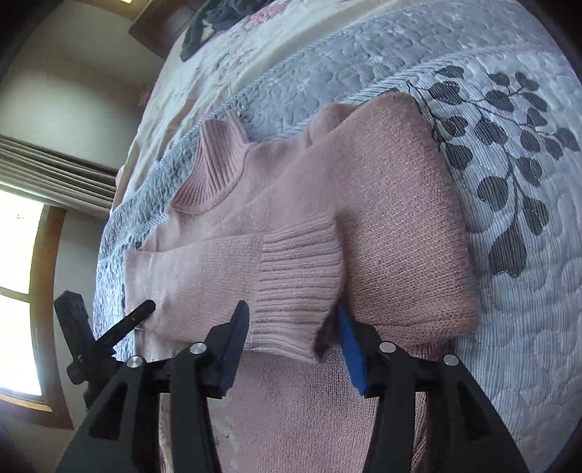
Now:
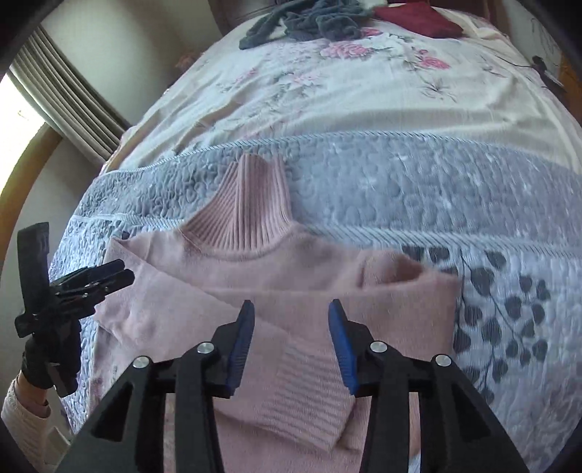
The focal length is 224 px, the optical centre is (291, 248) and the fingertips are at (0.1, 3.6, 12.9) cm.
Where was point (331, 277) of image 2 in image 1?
[288, 162]
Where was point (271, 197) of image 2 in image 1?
[231, 141]
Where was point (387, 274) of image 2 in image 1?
[330, 123]
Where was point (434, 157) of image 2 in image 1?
[355, 37]
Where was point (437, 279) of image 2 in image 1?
[378, 98]
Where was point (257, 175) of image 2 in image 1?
[217, 133]
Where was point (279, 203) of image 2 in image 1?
[237, 140]
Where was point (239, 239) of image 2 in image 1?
[215, 185]
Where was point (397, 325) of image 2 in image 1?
[359, 156]
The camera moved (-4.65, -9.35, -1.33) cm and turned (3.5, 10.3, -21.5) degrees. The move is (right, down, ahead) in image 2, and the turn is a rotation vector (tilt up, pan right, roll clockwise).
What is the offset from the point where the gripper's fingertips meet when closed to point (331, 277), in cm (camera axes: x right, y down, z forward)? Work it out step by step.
Match in image 1: (288, 162)
Lens distortion: small
Without the rotation = (288, 162) rotated by (-3.5, -10.3, 21.5) degrees = (278, 174)
Parallax in y = 174 - 277 = -103 px
Pixels from centre = 174 - 248 = -74 px
Depth = (focal length * move down - pixels from centre * move ahead) / parallax = (224 * (-9.35) - (-74) * (-1.33)) / (-103) = (-2094.4 - 98.42) / (-103) = -2192.82 / (-103) = 21.3 cm
Right of the camera: about 3.9 cm
Down from the camera: about 2.9 cm
From the fingertips = (right, down, depth) - fingertips = (3.9, 2.9, 21.3) - (0.1, 3.6, 12.9) = (3.8, -0.7, 8.4) cm
Between the fingers? no
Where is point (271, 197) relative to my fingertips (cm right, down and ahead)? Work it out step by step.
Match in image 1: (231, 141)
Lens distortion: too large to triangulate
Estimated depth: about 28.0 cm
Right of the camera = (x - centre x) * depth / focal length = (271 - 291) * 28.0 / 224 = -2.5 cm
Down from the camera = (y - centre y) * depth / focal length = (197 - 248) * 28.0 / 224 = -6.4 cm
From the fingertips = (right, down, depth) - fingertips = (-2.5, -6.4, 28.0) - (0.1, 3.6, 12.9) = (-2.6, -10.0, 15.1) cm
Between the fingers? no
